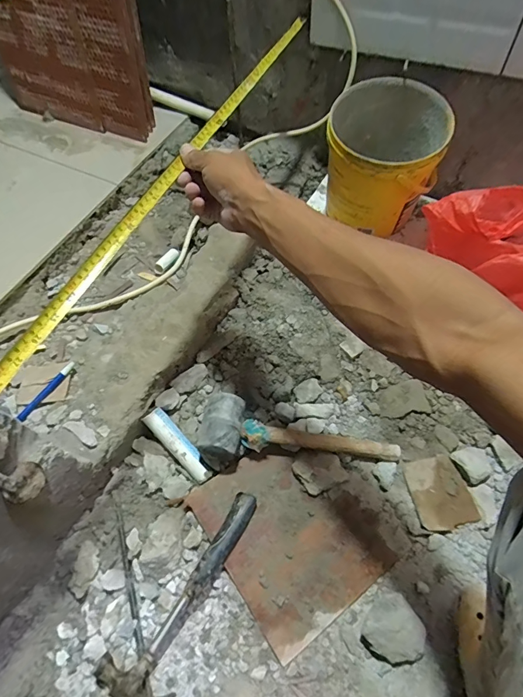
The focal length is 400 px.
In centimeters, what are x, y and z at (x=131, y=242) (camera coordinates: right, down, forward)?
(-26.0, -21.2, 80.5)

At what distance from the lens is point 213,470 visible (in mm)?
622

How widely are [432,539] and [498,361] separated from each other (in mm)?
435

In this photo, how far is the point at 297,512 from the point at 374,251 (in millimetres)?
414

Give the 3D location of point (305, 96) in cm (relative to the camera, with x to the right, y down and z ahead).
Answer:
(8.6, -49.2, 78.4)

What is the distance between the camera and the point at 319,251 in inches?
14.16

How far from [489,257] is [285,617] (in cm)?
56.0

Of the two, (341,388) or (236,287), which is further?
(236,287)

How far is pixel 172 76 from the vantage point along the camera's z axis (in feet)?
2.87

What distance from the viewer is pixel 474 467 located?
2.006ft

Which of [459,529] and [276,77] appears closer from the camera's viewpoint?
[459,529]

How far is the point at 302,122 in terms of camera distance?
0.84 metres

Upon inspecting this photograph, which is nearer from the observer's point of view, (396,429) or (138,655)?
(138,655)

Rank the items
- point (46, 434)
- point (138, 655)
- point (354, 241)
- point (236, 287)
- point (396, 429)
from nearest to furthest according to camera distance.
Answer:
point (354, 241) < point (138, 655) < point (46, 434) < point (396, 429) < point (236, 287)

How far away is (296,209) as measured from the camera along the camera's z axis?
0.38m

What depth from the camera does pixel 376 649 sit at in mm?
495

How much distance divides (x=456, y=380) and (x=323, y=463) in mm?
376

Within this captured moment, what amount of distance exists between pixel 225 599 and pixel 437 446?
38.8 cm

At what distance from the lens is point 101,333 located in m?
0.69

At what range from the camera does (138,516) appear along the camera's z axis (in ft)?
1.93

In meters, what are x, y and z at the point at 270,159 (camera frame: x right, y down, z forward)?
(0.020, -0.410, 0.872)

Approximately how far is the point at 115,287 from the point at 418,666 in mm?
737

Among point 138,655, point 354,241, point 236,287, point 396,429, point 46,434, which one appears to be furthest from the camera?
point 236,287
